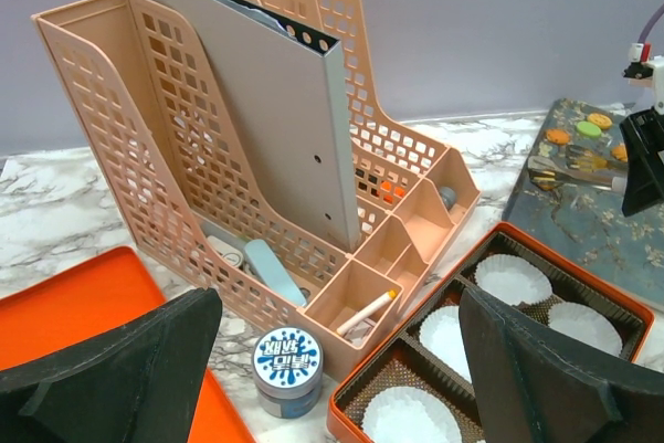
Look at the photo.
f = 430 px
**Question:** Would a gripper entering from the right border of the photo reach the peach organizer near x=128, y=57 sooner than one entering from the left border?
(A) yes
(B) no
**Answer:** (B)

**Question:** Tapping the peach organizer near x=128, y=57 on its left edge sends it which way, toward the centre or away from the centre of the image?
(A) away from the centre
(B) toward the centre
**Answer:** (B)

